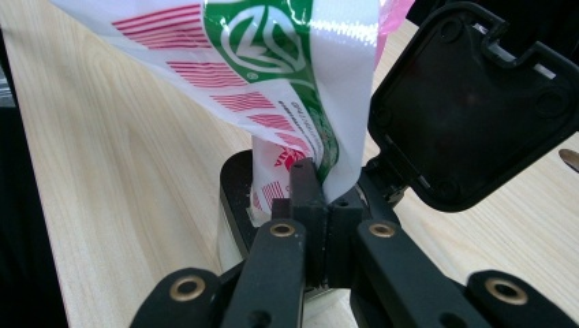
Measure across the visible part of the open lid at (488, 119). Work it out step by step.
Physical size: about 7.4 cm
Edge pixels: (418, 31), (526, 167)
Size in the image = sqrt((526 - 418)^2 + (167 - 31)^2) = 174 px
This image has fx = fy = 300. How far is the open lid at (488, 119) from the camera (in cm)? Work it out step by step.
Depth = focal length * physical size / size in the image = 300 * 7.4 / 174 = 12.8 cm
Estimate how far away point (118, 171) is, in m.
0.220
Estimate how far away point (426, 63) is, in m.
0.136
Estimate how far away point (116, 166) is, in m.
0.223
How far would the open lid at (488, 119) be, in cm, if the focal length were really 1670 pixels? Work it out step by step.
Depth = focal length * physical size / size in the image = 1670 * 7.4 / 174 = 71.0 cm
